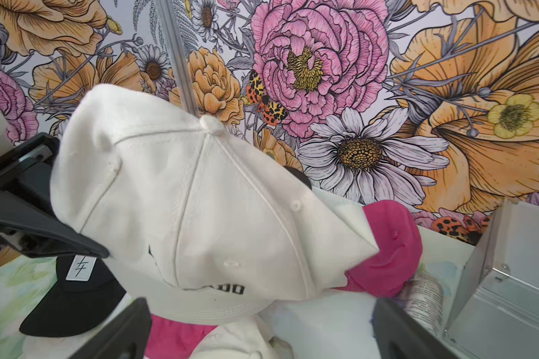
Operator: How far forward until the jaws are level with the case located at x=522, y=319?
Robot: 0.104 m
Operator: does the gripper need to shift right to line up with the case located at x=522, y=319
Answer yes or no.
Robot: yes
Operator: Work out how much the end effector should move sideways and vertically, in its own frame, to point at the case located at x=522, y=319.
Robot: 0.295 m right, 0.166 m down
